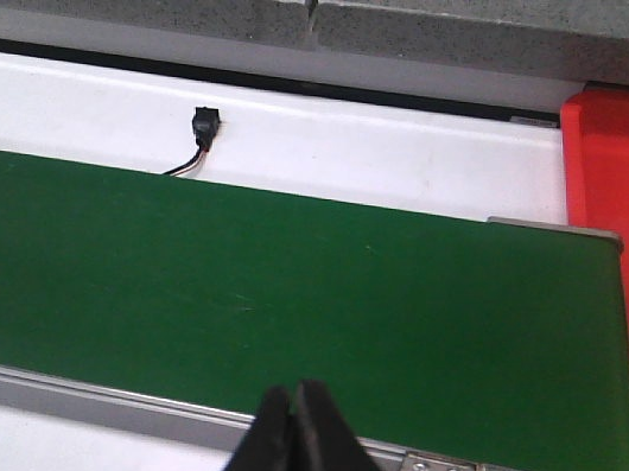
- does the gripper's pointing line pass within 2 in of the small black connector near (207,121)
Yes or no?
- No
- What's the z-distance of the small black connector near (207,121) from the camera?
- 19.5 in
